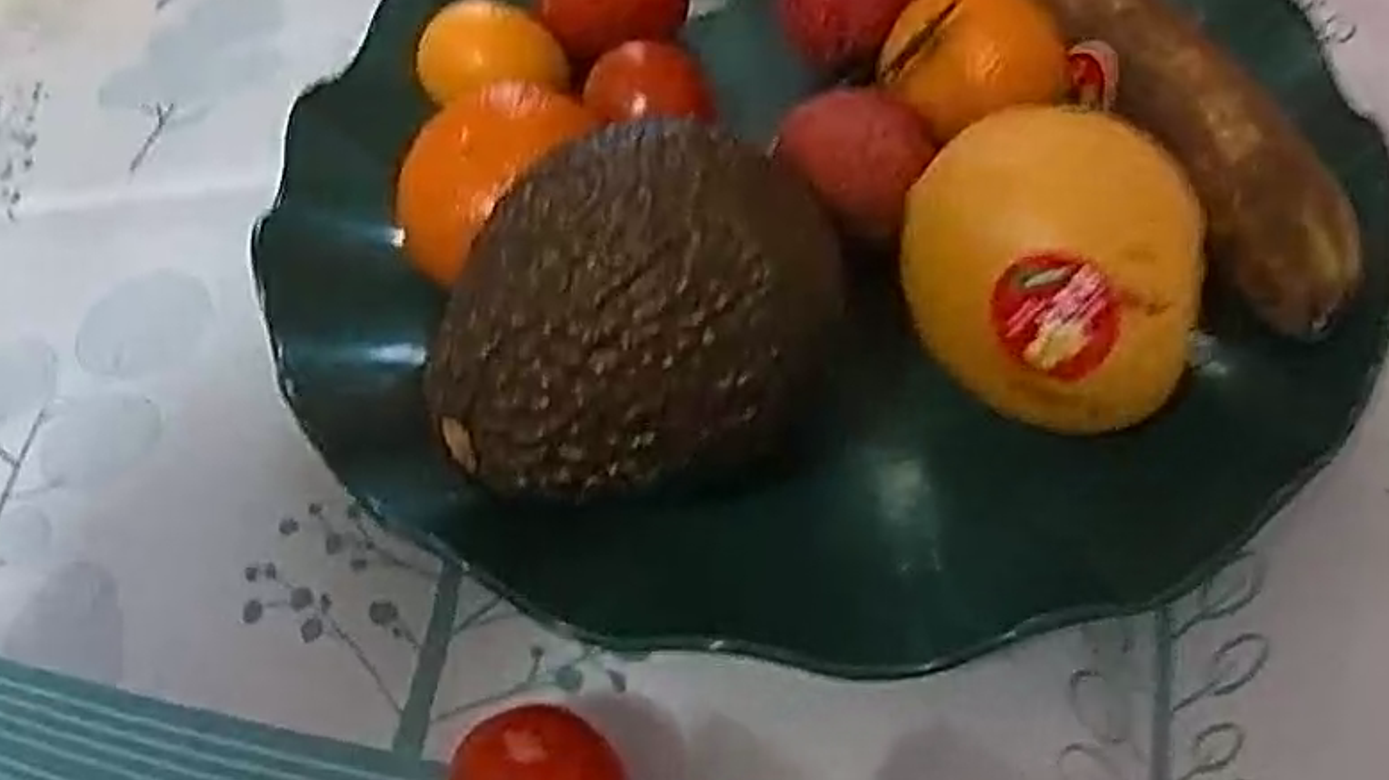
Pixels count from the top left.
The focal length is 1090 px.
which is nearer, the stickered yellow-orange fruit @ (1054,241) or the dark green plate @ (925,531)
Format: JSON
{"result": "stickered yellow-orange fruit"}
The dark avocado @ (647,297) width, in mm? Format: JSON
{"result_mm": 57}
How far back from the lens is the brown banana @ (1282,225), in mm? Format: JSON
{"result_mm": 152}
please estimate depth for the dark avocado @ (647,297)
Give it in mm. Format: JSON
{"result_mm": 150}
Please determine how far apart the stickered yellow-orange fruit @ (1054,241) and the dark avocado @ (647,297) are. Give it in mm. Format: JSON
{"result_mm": 62}
